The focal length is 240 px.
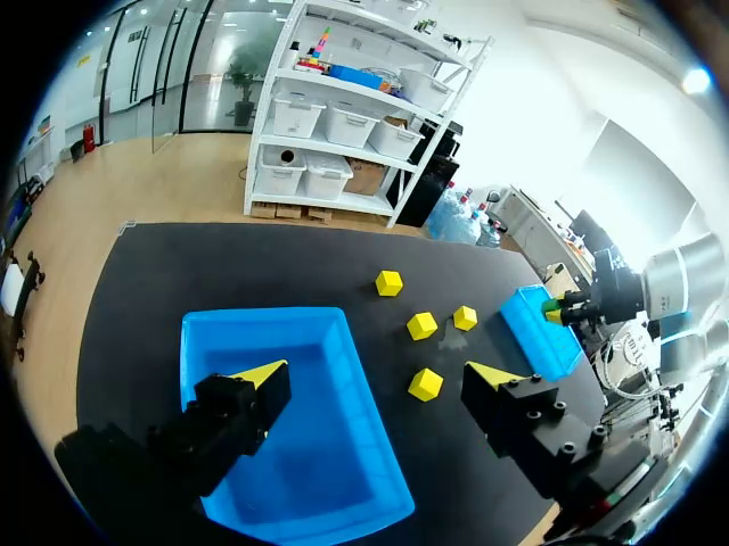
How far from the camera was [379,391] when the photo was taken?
0.914 feet

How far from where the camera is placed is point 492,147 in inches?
86.31

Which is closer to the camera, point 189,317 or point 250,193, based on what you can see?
point 189,317

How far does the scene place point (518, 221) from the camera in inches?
113.20

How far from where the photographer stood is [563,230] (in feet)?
6.439

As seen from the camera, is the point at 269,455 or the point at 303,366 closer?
the point at 269,455

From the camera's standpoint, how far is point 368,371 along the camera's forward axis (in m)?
0.292

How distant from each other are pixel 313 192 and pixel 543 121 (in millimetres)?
2957

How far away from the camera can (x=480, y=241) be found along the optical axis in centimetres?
174.9

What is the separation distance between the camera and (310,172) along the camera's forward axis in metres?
1.333

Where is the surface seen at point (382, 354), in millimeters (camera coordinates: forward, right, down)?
(317, 9, 105)

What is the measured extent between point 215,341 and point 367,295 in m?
0.234

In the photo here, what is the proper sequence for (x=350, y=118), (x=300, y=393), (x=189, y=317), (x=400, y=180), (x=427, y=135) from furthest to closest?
(x=400, y=180) > (x=427, y=135) > (x=350, y=118) > (x=300, y=393) > (x=189, y=317)

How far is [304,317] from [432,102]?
1524mm

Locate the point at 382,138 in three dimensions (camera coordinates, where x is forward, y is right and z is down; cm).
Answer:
(131.9, 4.2, -87.4)

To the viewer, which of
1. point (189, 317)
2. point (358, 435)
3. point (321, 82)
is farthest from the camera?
point (321, 82)

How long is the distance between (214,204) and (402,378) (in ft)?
5.406

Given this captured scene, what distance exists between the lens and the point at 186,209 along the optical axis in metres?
1.177

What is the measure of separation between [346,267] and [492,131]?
2653mm

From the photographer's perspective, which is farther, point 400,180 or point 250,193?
point 400,180

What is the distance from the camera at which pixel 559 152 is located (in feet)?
7.642

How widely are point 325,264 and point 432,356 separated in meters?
0.224

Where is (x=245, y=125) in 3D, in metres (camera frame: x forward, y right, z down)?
(2.134, -1.557, -1.825)
